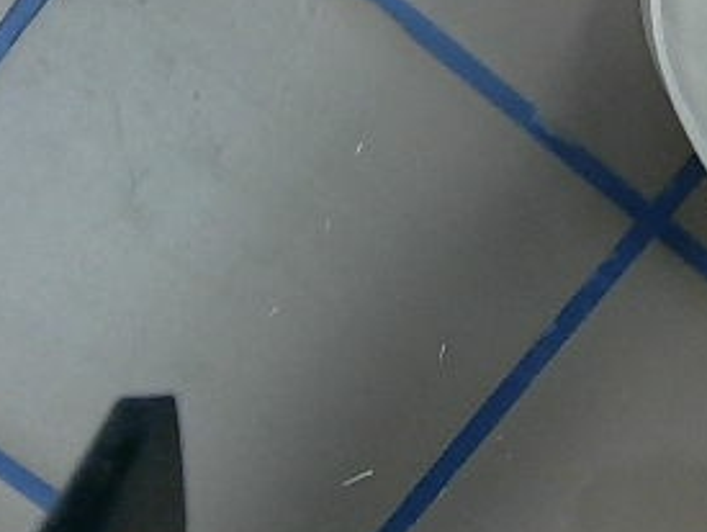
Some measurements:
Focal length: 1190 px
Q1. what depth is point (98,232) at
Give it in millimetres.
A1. 469 mm

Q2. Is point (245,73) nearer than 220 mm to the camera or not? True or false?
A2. False

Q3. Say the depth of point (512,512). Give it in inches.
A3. 19.2 in

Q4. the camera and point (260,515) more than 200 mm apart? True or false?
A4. True

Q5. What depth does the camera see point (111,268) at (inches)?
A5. 18.6 in

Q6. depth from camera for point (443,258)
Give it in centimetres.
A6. 46.9 cm

